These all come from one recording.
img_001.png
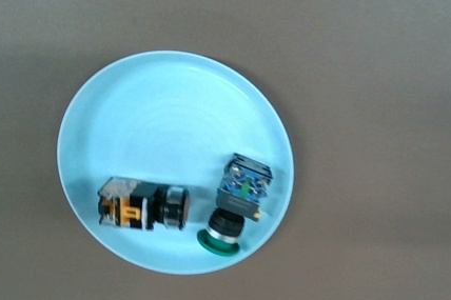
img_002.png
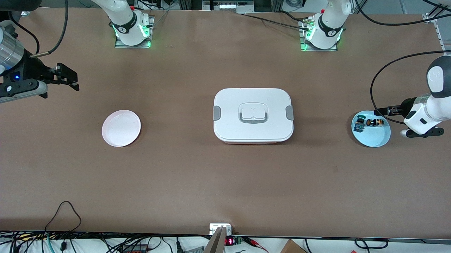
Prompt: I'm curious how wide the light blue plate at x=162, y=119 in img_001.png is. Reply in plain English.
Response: Approximately 7.3 inches.

